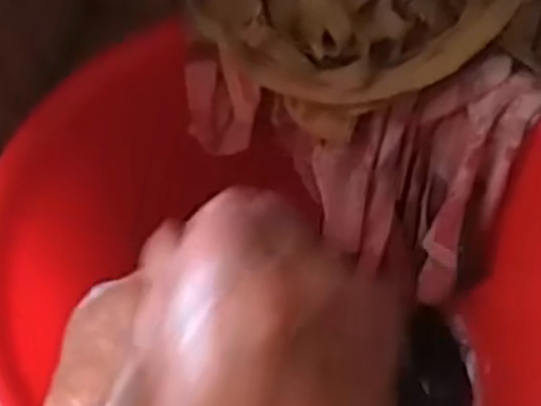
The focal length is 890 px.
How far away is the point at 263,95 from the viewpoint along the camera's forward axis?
1.850ft

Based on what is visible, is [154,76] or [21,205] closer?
[21,205]

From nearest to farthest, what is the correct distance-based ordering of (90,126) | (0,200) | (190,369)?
(190,369)
(0,200)
(90,126)

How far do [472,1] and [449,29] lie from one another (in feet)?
0.077

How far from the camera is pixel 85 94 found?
509mm

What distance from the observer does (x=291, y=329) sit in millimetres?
258

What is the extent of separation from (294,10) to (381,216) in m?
0.152

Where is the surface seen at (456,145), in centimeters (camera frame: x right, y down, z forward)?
(11.1, -3.4, 53.2)

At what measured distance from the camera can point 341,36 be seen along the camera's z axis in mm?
485

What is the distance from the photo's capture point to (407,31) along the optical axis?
1.633 ft

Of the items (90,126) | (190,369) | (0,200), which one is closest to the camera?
(190,369)

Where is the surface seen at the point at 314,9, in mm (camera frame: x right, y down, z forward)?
(25, -108, 500)

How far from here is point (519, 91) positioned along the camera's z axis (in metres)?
0.493

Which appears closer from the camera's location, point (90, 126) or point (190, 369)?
point (190, 369)

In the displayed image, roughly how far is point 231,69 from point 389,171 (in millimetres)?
116

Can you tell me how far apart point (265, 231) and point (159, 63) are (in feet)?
0.882

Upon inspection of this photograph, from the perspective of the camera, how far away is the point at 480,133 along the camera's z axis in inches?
19.87

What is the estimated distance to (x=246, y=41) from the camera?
50.7cm

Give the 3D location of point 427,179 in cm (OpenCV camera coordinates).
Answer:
(10.0, -1.5, 56.5)

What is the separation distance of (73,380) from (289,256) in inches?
3.04

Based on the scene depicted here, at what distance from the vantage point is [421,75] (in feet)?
1.605
